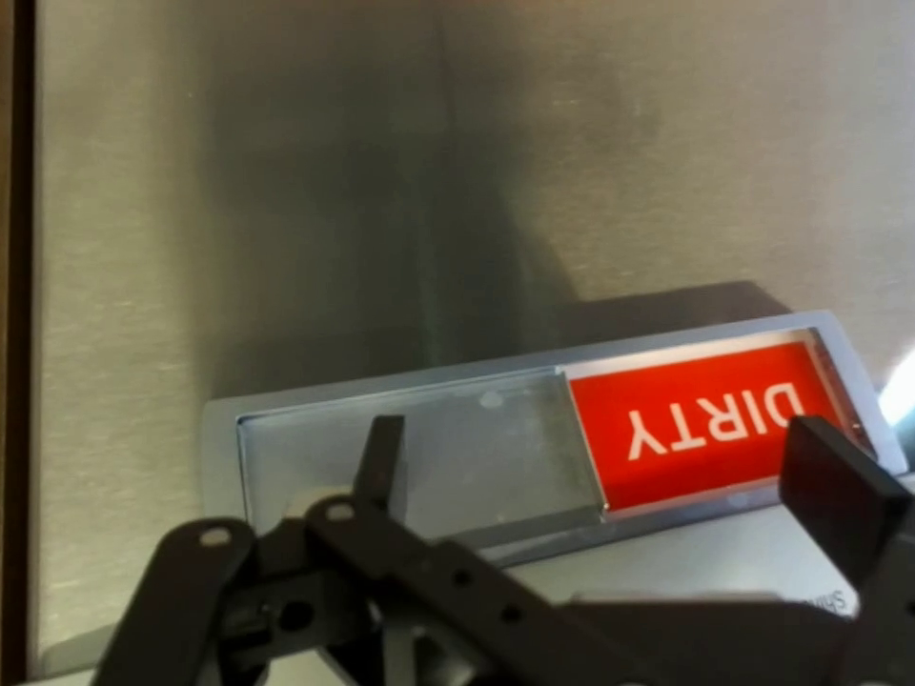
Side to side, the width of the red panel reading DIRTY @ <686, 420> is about 3.5 cm.
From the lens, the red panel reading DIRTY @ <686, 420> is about 18.7 cm away.
